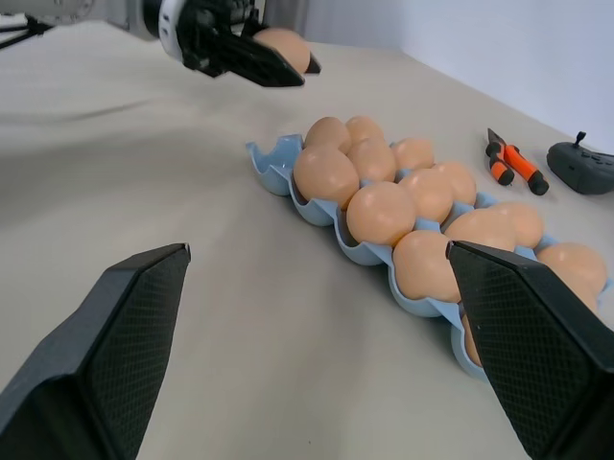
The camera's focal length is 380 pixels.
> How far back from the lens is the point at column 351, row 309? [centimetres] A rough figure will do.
About 22 centimetres
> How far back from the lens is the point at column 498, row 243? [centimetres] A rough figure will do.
About 24 centimetres
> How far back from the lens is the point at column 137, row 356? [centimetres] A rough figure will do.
About 7 centimetres
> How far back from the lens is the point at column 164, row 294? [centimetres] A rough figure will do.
About 8 centimetres
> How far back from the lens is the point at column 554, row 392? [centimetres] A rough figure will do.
About 6 centimetres
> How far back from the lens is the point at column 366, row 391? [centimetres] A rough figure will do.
About 18 centimetres
